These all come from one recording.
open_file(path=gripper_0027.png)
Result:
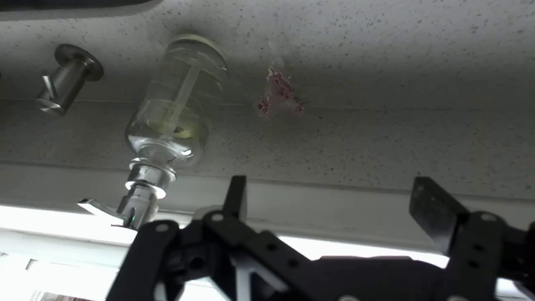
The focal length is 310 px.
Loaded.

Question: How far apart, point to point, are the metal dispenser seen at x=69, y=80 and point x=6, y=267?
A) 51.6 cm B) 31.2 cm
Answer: B

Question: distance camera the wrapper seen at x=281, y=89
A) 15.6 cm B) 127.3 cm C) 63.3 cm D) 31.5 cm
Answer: D

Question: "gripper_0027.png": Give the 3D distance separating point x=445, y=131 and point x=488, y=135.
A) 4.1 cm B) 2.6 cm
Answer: A

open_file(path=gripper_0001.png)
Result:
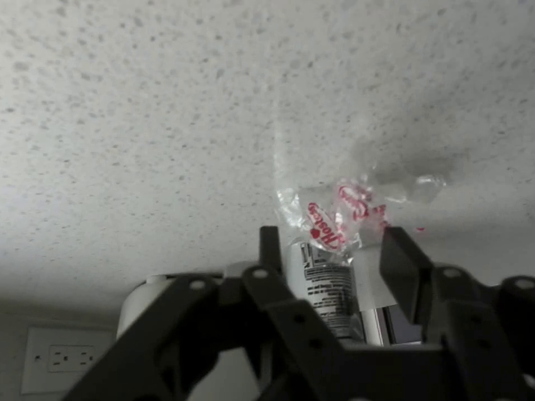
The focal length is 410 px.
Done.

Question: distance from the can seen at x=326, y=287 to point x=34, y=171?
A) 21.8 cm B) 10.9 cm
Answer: A

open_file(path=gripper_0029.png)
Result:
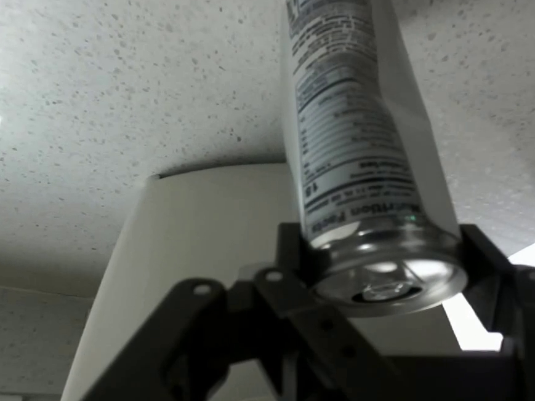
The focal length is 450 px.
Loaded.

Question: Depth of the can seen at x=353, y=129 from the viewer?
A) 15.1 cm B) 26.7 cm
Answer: A

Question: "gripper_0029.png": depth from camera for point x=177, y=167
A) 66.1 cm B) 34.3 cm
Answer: B

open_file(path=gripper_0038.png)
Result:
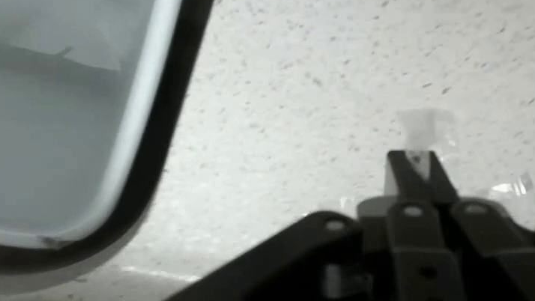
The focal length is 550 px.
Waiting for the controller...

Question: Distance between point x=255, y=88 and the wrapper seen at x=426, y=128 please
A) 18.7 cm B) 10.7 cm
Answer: B

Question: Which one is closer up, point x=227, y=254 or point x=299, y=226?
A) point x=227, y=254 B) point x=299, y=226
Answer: B

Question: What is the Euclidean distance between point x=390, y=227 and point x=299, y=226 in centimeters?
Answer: 2.0 cm

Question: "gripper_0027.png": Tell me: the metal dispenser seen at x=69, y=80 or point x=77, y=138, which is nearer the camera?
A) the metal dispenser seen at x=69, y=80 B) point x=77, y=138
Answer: A

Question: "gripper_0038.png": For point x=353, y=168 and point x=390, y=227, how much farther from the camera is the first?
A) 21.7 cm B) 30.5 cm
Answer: A

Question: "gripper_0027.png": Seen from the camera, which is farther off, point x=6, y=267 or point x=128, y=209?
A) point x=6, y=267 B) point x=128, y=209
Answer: A

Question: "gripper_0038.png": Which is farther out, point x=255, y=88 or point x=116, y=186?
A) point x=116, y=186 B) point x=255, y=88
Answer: A

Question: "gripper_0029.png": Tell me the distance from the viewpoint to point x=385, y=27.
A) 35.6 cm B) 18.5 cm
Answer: B

